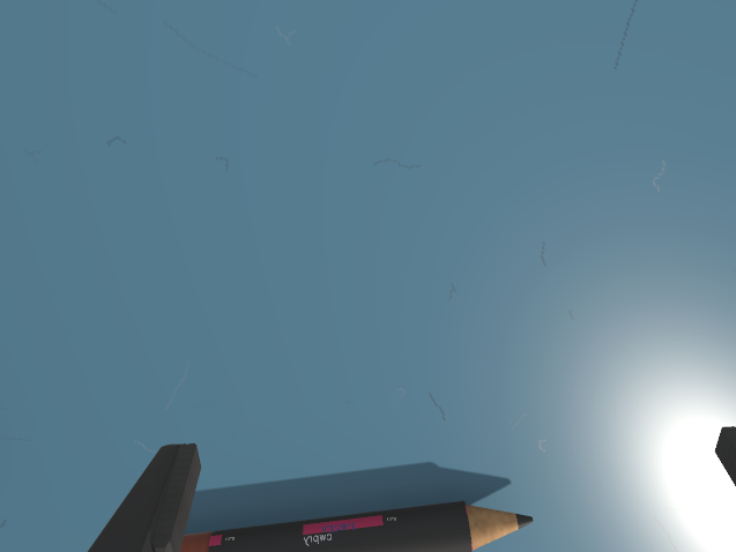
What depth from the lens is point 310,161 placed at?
0.17 m

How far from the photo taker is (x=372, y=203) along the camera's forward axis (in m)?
0.18

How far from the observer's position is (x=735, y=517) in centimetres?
24.0

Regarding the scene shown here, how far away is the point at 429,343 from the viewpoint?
0.20 meters

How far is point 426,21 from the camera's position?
0.519 ft

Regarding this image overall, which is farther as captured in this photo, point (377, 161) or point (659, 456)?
point (659, 456)

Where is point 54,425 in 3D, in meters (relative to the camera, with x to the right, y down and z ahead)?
(-0.095, 0.045, 0.212)

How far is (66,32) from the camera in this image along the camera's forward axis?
15.7 centimetres

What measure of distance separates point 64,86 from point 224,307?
0.225 feet

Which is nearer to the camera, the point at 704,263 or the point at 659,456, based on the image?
the point at 704,263

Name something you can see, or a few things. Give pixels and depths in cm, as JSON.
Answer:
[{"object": "marker", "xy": [369, 532], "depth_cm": 22.1}]

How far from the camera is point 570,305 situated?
0.644ft

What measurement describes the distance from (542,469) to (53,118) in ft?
0.57

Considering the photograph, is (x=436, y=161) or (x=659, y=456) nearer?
(x=436, y=161)

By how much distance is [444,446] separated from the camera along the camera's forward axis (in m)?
0.22

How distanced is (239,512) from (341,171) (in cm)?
12.4

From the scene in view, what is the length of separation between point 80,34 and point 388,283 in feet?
0.32

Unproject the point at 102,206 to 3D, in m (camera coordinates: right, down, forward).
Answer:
(-0.067, -0.018, 0.178)
